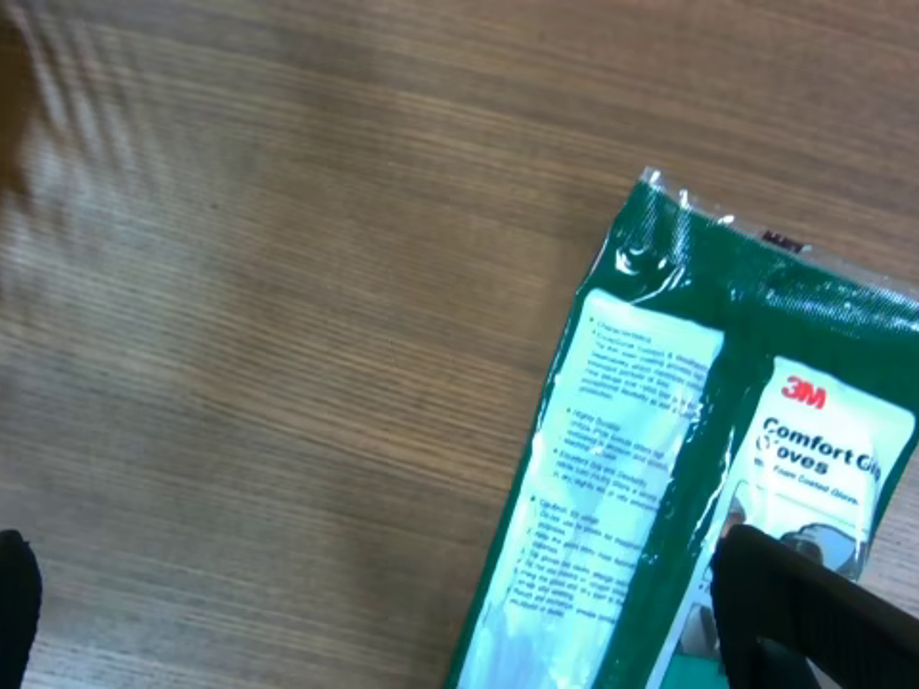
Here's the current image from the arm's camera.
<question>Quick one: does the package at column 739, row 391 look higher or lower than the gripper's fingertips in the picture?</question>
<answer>The package at column 739, row 391 is higher in the picture.</answer>
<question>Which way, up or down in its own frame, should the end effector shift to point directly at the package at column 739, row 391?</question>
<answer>In the gripper frame, pointing straight at the package at column 739, row 391 requires the gripper to move down.</answer>
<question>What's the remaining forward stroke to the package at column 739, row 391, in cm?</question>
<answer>12.1 cm forward.</answer>
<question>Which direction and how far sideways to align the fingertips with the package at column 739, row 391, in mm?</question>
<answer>126 mm right to line up with the package at column 739, row 391.</answer>
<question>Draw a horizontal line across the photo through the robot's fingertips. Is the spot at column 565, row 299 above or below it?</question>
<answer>The spot at column 565, row 299 appears above the robot's fingertips in the photo.</answer>
